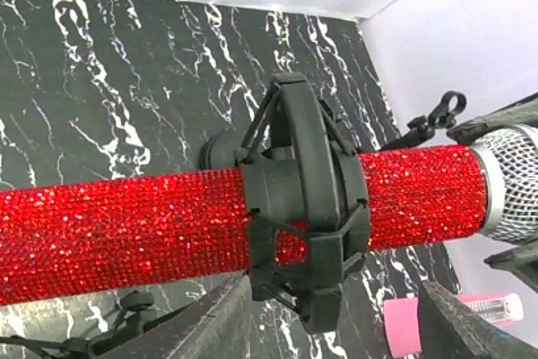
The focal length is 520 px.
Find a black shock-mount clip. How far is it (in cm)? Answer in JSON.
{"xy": [305, 192], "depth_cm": 15.3}
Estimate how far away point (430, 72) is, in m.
1.003
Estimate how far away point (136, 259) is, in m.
0.165
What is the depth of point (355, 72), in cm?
97.0
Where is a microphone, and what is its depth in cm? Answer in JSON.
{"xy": [34, 242], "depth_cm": 15.5}
